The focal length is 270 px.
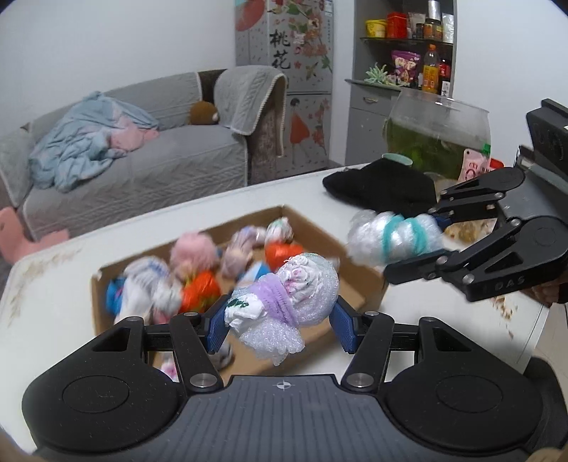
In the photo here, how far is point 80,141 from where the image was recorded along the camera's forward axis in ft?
3.079

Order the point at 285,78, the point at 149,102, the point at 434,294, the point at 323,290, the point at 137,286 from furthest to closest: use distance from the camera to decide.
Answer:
the point at 149,102 > the point at 285,78 > the point at 434,294 > the point at 137,286 > the point at 323,290

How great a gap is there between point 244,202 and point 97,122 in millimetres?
1197

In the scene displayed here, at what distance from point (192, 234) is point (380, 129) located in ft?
4.537

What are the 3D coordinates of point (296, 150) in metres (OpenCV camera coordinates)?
(0.082, -0.590, 1.673)

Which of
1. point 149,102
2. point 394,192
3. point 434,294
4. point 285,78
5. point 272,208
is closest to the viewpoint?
point 434,294

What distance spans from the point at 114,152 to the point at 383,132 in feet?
4.766

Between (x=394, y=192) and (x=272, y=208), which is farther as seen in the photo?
(x=394, y=192)

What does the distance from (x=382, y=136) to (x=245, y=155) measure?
79.4cm

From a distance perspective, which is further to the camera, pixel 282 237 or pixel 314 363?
pixel 282 237

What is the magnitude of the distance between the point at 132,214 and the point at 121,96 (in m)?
0.830

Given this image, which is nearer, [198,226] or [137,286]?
[137,286]

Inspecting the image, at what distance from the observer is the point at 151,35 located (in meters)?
1.157

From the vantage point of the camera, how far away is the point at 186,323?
0.093 meters

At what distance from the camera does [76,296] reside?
325mm

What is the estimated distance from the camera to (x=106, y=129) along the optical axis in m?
1.069

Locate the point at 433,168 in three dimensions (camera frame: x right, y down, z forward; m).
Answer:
(0.366, -0.177, 0.561)

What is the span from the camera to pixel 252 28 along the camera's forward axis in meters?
1.246

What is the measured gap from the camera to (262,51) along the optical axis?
1254 mm

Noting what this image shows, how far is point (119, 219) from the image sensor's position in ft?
3.436

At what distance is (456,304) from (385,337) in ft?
1.090

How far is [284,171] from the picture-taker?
169.4 cm

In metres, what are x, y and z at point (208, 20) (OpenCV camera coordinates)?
(-0.515, -1.502, 1.294)
